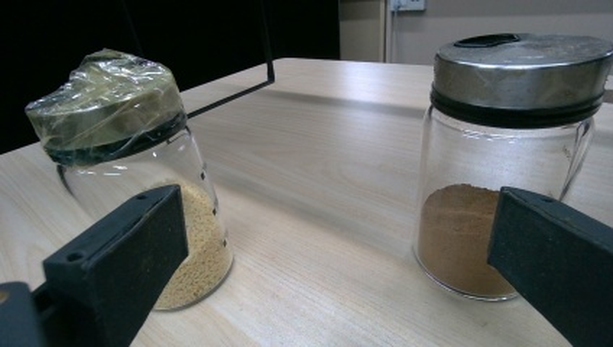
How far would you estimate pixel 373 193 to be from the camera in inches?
9.01

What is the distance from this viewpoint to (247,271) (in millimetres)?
179

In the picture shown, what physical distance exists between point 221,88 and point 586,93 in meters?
0.495

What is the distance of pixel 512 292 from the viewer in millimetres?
143

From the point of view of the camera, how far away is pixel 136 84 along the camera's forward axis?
0.389ft

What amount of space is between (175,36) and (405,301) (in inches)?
43.05

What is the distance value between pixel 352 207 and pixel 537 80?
139 millimetres

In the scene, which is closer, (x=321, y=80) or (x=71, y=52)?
(x=321, y=80)

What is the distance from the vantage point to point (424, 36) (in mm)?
1565

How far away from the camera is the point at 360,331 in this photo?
5.55 inches

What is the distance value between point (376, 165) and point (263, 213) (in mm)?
102

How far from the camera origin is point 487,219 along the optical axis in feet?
0.405

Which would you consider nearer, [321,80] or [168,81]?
[168,81]

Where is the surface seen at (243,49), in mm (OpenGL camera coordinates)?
(-232, 459, -1164)

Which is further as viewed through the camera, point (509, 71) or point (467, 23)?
point (467, 23)

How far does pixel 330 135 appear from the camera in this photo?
1.050 ft

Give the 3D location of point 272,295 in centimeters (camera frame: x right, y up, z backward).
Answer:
(-1.7, -6.3, -16.2)
